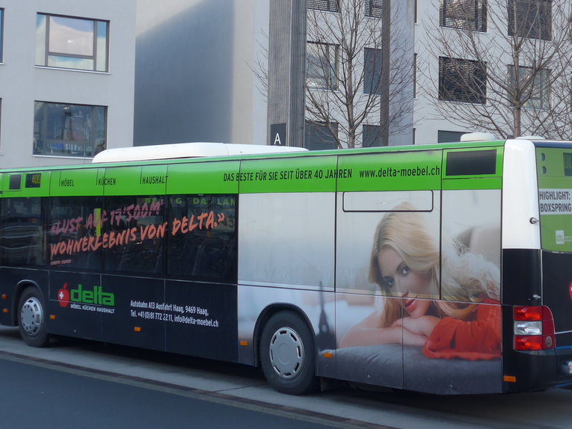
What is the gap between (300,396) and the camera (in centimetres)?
987

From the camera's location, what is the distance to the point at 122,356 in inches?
518

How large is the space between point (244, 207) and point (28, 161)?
2571cm

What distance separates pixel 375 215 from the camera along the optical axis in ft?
29.4

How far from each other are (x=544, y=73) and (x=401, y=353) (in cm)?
1503

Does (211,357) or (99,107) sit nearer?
(211,357)

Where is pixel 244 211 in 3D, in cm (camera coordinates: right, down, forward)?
(-46, -3, 1042)

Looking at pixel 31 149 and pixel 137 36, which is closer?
pixel 31 149

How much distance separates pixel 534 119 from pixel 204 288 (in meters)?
9.94

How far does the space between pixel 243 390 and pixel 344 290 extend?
1.86 metres

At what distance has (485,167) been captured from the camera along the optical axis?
8.01 metres

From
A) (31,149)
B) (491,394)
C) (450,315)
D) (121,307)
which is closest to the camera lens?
(450,315)

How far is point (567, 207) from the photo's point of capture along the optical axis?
8027 mm

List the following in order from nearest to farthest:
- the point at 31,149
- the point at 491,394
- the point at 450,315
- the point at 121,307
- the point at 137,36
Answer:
the point at 450,315
the point at 491,394
the point at 121,307
the point at 31,149
the point at 137,36

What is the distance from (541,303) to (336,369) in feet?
8.05

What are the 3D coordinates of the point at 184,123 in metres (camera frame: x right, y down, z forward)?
(-4.45, -3.99, 40.71)

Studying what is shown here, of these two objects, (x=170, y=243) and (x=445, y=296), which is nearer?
(x=445, y=296)

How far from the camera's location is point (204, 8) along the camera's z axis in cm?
3821

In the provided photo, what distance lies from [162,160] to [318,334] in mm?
3436

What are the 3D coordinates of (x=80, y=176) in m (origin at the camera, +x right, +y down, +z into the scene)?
(-2.83, -0.53, 12.90)

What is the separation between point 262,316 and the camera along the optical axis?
1024cm

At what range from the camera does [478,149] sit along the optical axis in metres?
8.11

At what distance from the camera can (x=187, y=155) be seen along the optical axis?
11567mm
